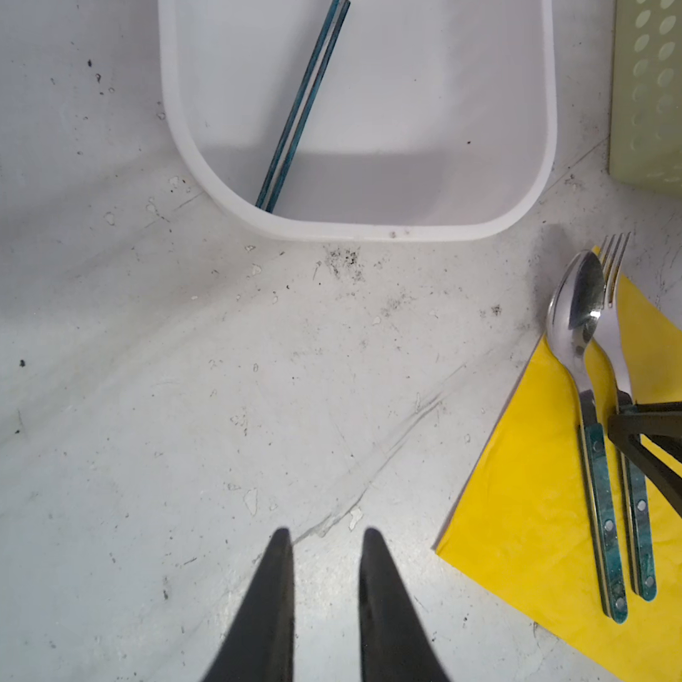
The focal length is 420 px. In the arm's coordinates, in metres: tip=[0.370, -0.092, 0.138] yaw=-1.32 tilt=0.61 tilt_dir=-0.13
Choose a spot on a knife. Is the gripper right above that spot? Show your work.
Knife: at (303, 100)
Going straight down, the gripper lands at: (265, 448)
Offset right in the picture ≈ 0.017 m
Offset up in the picture ≈ 0.167 m
Picture right, in the arm's axes = (cos(yaw), sin(yaw)) = (cos(-1.32), sin(-1.32)) = (0.248, -0.969)
Picture up, in the arm's axes = (-sin(yaw), cos(yaw)) = (0.969, 0.248)
Move = offset right × picture right + offset up × picture up = 0.017 × (0.248, -0.969) + 0.167 × (0.969, 0.248) = (0.166, 0.025) m
Target = tip + move = (0.370, -0.092) + (0.166, 0.025) = (0.536, -0.067) m
Length of the move = √(0.166² + 0.025²) = 0.168 m
Lined up (within 0.02 m)? 0.168 ≥ 0.02, so no
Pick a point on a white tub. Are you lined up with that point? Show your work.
White tub: at (547, 108)
Going straight down, the gripper lands at: (265, 448)
Offset right in the picture ≈ 0.114 m
Offset up in the picture ≈ 0.143 m
Picture right, in the arm's axes = (cos(yaw), sin(yaw)) = (cos(-1.32), sin(-1.32)) = (0.248, -0.969)
Picture up, in the arm's axes = (-sin(yaw), cos(yaw)) = (0.969, 0.248)
Move = offset right × picture right + offset up × picture up = 0.114 × (0.248, -0.969) + 0.143 × (0.969, 0.248) = (0.167, -0.075) m
Target = tip + move = (0.370, -0.092) + (0.167, -0.075) = (0.537, -0.167) m
Length of the move = √(0.167² + (-0.075)²) = 0.183 m
Lined up (within 0.02 m)? 0.183 ≥ 0.02, so no
